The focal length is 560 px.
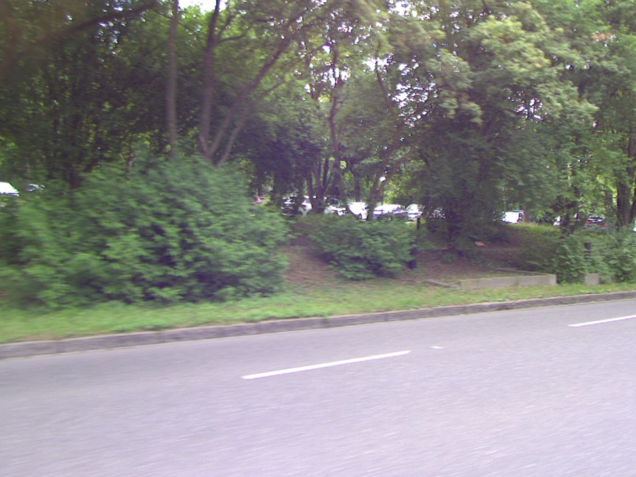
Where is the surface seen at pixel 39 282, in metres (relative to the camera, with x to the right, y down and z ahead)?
(-4.64, 0.71, 9.23)

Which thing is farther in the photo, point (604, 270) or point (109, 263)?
point (604, 270)

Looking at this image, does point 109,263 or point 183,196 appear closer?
point 109,263

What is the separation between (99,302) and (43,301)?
793mm

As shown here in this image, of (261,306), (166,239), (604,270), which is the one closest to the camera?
(261,306)

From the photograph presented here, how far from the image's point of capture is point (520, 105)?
604 inches

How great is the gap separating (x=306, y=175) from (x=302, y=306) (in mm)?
13287

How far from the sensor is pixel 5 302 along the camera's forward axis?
27.4ft

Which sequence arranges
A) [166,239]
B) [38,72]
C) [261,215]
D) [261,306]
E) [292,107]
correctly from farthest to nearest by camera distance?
[292,107] → [38,72] → [261,215] → [166,239] → [261,306]

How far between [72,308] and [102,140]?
31.5ft

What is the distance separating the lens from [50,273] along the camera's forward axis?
8574mm

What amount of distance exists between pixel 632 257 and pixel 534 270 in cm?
344

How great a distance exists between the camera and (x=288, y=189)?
844 inches

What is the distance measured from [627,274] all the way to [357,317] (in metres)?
9.76

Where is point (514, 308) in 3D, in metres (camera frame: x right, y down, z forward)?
(3.67, 1.24, 10.53)

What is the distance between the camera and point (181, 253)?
9774mm

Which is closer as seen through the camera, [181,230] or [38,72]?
[181,230]

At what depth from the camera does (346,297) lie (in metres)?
10.2

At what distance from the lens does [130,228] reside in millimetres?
8970

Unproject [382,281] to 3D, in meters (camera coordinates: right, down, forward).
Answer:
(1.46, 0.93, 12.67)

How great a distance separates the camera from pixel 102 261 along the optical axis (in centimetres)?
931

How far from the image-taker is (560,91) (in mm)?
12361

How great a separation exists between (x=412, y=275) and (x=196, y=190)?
5.77 m
